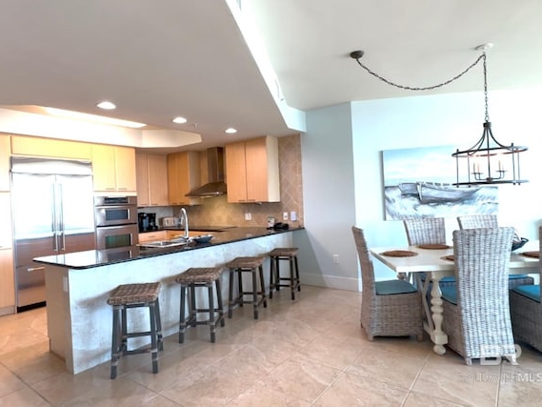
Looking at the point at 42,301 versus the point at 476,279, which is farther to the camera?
the point at 42,301

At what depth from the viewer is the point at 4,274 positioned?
4.02 m

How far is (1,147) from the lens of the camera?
4038 millimetres

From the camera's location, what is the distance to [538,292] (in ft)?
8.48

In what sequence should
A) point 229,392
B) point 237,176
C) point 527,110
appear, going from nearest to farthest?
1. point 229,392
2. point 527,110
3. point 237,176

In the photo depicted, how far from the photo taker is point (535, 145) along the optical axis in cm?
413

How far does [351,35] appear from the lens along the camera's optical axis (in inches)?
106

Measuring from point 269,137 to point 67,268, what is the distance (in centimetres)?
336

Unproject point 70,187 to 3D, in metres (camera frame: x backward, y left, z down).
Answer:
(-4.60, 2.84, -0.23)

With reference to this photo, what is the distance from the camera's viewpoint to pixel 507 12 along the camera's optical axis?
2450 mm

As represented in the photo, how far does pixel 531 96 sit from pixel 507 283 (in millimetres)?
3013

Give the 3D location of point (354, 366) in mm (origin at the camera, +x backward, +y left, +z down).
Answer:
(-2513, -648, 1259)

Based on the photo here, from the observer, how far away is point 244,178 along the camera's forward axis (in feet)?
17.4

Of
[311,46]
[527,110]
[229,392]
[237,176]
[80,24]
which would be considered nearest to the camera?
[80,24]

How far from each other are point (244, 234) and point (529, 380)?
3.16 meters

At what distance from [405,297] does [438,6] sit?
2.32m

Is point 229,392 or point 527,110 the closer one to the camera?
point 229,392

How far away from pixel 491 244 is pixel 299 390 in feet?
5.61

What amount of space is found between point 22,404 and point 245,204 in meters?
4.06

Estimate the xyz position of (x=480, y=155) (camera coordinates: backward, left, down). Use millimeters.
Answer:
(-2739, -1764, -401)

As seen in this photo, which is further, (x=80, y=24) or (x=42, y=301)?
(x=42, y=301)

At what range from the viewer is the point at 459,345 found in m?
2.51

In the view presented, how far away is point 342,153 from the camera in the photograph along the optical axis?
4670mm
